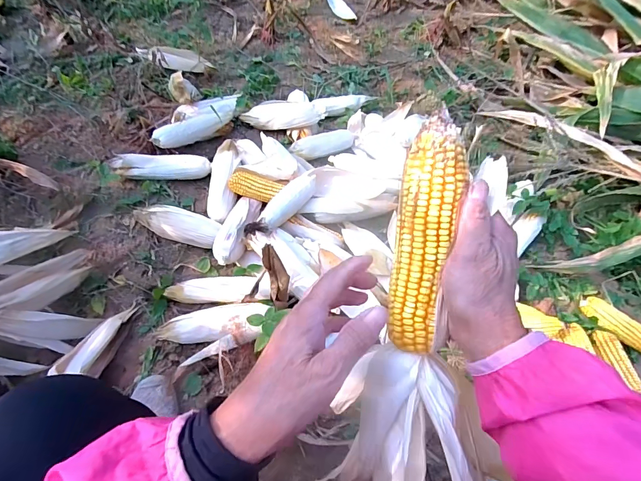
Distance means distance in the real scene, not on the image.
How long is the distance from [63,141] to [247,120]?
0.491 meters

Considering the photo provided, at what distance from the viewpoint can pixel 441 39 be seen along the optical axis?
1.306 m

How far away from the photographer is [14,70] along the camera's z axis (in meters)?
1.098

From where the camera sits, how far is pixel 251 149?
925 mm

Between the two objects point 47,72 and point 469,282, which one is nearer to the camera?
point 469,282

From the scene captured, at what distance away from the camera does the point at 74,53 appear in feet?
3.775

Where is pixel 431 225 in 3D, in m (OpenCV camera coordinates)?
(0.082, -0.011, 0.269)

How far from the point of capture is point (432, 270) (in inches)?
10.84

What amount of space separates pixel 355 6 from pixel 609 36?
88.8 centimetres

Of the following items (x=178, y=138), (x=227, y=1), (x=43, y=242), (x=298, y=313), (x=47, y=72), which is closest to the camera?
(x=298, y=313)

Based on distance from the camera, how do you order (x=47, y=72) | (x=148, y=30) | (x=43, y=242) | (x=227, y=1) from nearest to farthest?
(x=43, y=242) → (x=47, y=72) → (x=148, y=30) → (x=227, y=1)

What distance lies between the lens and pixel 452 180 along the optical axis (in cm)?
26.5

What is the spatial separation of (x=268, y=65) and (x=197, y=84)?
23.4 cm

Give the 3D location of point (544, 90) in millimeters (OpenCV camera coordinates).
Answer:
(664, -446, 1082)

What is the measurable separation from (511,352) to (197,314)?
1.928 ft

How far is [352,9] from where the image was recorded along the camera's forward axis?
142.6 cm

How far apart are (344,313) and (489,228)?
479 mm

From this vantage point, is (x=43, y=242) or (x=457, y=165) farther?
(x=43, y=242)

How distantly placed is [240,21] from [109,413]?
4.580 feet

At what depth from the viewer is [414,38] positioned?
4.322ft

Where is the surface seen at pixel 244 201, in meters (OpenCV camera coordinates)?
(-0.175, -0.091, 0.837)

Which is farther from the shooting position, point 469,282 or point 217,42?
point 217,42

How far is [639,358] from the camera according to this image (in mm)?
726
